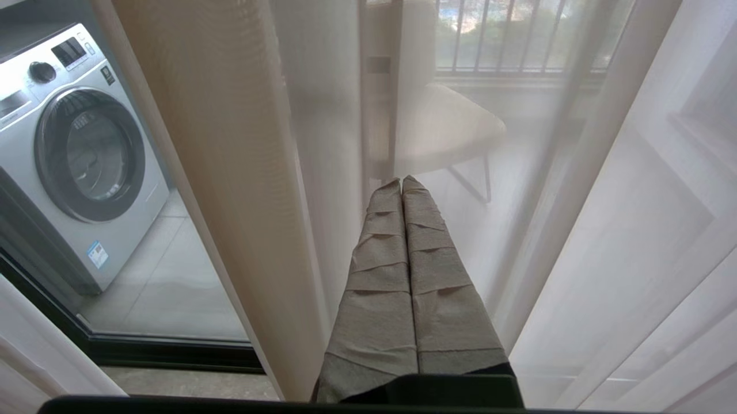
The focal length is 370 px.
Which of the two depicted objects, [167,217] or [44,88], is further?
[167,217]

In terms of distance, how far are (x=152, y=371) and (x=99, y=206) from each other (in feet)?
2.031

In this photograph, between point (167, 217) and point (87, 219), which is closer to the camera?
point (87, 219)

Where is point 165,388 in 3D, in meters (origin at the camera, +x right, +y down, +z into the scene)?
(-0.654, 0.551, 1.157)

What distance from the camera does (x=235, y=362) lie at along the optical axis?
1.191 metres

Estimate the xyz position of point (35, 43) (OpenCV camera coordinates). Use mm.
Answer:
(-1040, -525, 1121)

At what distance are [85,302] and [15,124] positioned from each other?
0.660 m

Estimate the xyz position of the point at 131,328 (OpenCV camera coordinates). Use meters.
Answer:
(-0.871, 0.415, 1.322)

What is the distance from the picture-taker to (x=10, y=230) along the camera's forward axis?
106.0 centimetres

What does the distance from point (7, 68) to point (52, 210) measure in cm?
42.3

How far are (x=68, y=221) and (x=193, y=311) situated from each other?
51.0cm

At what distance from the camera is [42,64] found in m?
1.115

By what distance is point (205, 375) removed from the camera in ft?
3.923

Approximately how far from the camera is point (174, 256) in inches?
61.16

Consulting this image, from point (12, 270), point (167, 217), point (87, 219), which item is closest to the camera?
point (12, 270)

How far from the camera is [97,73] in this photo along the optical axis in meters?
1.301

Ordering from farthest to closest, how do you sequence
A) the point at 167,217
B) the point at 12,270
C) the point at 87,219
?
the point at 167,217 → the point at 87,219 → the point at 12,270

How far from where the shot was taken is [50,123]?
1129 millimetres

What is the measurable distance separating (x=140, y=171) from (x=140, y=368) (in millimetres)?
782

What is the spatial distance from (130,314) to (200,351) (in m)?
0.399

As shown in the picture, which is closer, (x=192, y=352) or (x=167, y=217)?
(x=192, y=352)

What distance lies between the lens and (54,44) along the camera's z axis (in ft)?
3.818

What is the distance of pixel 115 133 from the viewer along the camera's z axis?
1.401 meters
